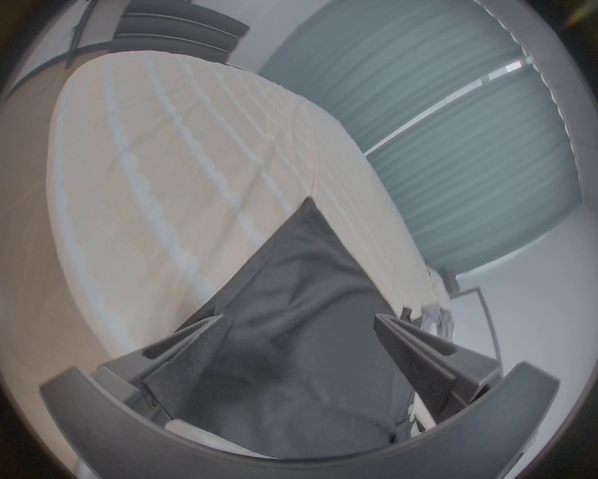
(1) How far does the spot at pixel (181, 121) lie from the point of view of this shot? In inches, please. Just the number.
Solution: 5.9
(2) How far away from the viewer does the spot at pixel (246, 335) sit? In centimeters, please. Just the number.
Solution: 11.7
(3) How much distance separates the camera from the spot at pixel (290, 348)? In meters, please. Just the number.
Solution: 0.135
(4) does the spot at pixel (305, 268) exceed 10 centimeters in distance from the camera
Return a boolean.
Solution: true
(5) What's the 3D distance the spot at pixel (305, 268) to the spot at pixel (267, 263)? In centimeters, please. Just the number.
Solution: 5.2
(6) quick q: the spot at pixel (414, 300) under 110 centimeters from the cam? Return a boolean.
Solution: true
